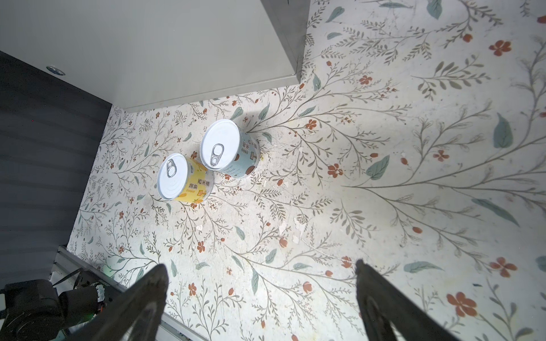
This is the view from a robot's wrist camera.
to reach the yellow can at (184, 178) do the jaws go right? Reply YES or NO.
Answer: NO
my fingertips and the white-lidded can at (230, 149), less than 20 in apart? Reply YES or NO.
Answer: YES
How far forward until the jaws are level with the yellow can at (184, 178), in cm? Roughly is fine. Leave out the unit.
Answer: 20
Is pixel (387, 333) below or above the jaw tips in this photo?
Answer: below
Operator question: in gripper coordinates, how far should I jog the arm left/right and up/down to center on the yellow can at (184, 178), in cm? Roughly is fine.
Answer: 12 left and 6 down
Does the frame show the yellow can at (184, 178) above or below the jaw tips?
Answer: above
